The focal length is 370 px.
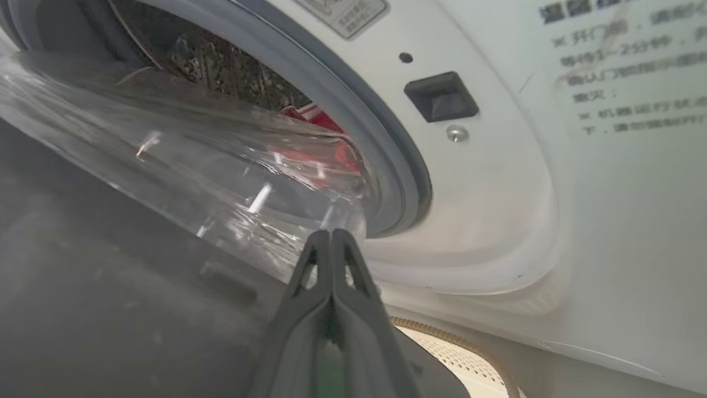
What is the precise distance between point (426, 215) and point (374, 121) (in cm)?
10.6

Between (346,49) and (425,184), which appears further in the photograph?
(425,184)

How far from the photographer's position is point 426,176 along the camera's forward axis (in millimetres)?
187

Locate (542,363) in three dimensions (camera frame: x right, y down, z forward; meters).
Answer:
(0.227, 0.199, 0.470)

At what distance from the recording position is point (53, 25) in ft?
0.72

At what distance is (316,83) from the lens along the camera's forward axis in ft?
0.47

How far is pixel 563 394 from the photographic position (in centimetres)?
44.6

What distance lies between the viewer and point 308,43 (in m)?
0.12

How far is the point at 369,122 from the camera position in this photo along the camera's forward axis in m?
0.16

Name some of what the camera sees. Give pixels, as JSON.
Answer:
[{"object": "red clothes", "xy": [307, 115]}, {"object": "grey rubber ring", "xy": [394, 160]}]

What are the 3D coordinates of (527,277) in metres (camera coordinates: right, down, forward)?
(0.103, 0.047, 0.231)

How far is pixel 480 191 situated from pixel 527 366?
1.298 feet

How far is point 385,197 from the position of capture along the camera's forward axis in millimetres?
219

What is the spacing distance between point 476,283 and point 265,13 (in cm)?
25.6

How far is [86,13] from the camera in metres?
0.25

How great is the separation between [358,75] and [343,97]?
0.69 inches
